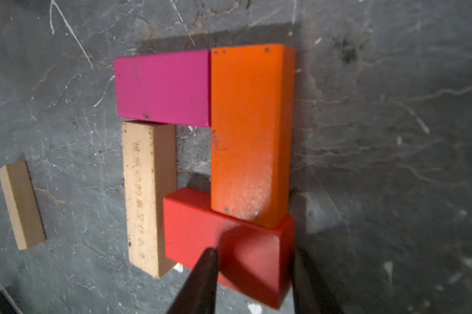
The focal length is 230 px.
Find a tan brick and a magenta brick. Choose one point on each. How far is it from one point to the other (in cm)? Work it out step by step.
Tan brick: pixel (149, 195), depth ≈ 11.6 cm
Magenta brick: pixel (163, 87), depth ≈ 10.2 cm
Gap in the image plane ≈ 4.9 cm
Depth gap = 11.6 − 10.2 = 1.4 cm
Straight-line distance = √(gap in the image plane² + depth gap²) = √(4.9² + 1.4²) = 5.1 cm
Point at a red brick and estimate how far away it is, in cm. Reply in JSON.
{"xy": [188, 224], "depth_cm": 10.3}
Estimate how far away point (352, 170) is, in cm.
8.2
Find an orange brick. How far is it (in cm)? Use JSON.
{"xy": [248, 133], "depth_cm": 8.4}
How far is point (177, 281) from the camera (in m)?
0.136
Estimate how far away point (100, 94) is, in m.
0.151
